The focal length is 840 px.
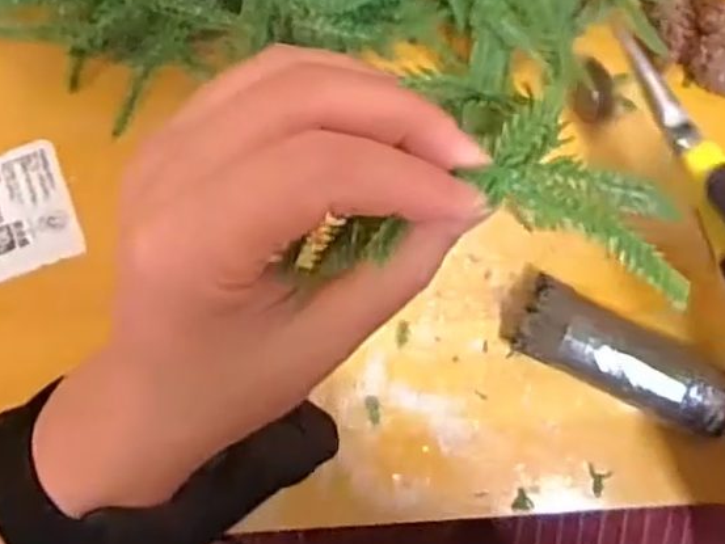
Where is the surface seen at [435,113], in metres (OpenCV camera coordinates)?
(0.017, -0.036, 0.190)

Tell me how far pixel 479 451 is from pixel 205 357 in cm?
23.7

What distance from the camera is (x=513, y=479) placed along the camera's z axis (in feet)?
1.335

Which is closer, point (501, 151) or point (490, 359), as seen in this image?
point (501, 151)

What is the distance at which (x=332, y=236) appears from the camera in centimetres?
20.3

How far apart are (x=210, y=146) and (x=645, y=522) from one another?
1.161ft

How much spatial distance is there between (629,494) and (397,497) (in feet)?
0.374

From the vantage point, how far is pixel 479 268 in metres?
0.417

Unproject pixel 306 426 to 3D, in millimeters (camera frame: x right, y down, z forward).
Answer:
(-19, 53, 295)

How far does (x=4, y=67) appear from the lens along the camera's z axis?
17.14 inches

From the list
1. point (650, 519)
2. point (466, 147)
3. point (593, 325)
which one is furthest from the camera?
point (650, 519)

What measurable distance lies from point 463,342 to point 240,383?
21.9 centimetres

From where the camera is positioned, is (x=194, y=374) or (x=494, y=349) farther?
(x=494, y=349)

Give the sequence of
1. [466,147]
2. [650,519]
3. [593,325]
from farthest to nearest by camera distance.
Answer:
1. [650,519]
2. [593,325]
3. [466,147]

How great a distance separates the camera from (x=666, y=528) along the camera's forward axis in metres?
0.437

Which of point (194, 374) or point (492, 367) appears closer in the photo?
point (194, 374)

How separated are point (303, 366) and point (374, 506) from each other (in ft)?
0.707

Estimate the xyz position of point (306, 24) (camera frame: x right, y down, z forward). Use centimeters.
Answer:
(-2.4, -10.9, 37.0)

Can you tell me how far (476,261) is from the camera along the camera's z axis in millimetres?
417

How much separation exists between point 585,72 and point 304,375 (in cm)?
25.4

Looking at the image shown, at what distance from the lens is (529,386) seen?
0.412 meters

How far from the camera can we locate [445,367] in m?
0.411

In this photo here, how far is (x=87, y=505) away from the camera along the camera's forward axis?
23.6cm
